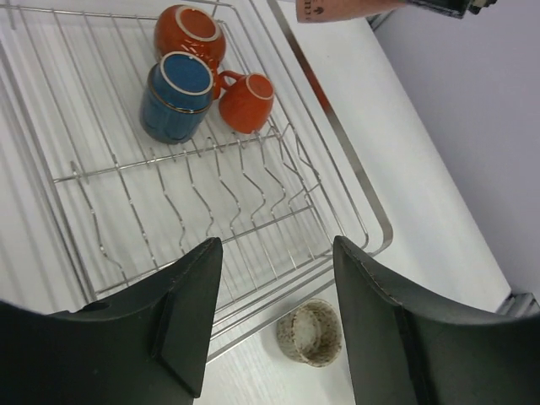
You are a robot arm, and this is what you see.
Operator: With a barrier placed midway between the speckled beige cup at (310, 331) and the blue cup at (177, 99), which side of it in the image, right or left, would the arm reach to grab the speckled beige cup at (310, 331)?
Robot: right
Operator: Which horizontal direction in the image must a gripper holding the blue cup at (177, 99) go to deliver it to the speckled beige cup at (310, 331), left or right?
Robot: right
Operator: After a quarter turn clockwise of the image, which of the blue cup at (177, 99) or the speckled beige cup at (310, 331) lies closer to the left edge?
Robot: the speckled beige cup
